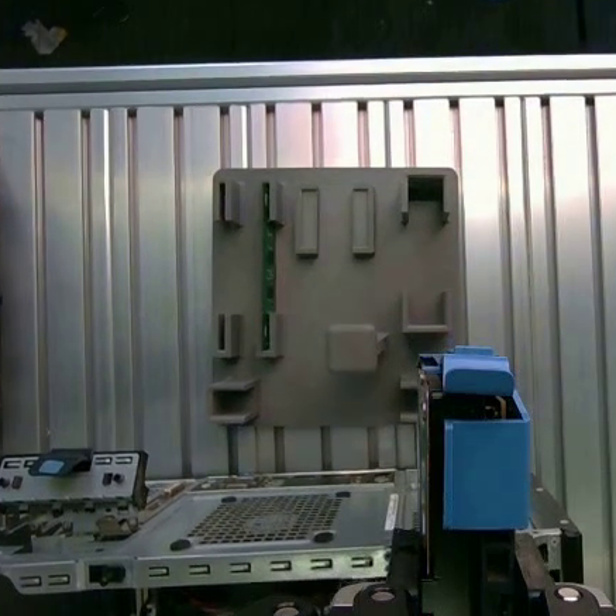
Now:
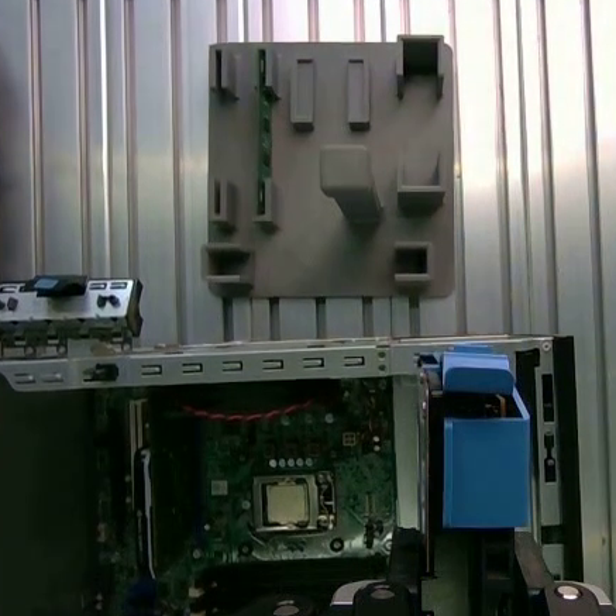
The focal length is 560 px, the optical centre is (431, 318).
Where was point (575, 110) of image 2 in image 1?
[582, 233]
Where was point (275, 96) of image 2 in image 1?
[279, 224]
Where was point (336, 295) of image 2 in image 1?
[341, 425]
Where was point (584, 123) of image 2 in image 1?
[590, 246]
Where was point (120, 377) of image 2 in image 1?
[127, 578]
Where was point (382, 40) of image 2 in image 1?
[387, 164]
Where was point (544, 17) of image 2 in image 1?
[550, 137]
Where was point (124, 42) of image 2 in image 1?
[127, 167]
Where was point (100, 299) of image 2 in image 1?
[106, 477]
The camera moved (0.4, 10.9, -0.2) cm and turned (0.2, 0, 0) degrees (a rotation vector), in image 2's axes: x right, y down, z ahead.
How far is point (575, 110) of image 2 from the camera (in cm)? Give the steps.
In image 1: (582, 233)
Lens distortion: small
With the camera's turn undone = (582, 233) rotated by (-0.2, 0, 0) degrees = (582, 235)
Shift in y = 235 - 110 = 125 px
Pixels from centre = 235 - 318 = -83 px
Depth = (focal length * move down - pixels from centre * move ahead) / shift = (560 * 10.9 - (-83) * (-0.2)) / 125 = (6104 - 16.6) / 125 = 6087.4 / 125 = 48.7 cm
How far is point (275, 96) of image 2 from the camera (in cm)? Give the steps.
In image 1: (279, 224)
Lens distortion: small
With the camera's turn undone = (279, 224) rotated by (-0.2, 0, 0) degrees = (279, 226)
Shift in y = 226 - 96 = 130 px
Pixels from centre = 226 - 318 = -92 px
Depth = (focal length * move down - pixels from centre * move ahead) / shift = (560 * 10.9 - (-92) * (-0.2)) / 130 = (6104 - 18.4) / 130 = 6085.6 / 130 = 46.8 cm
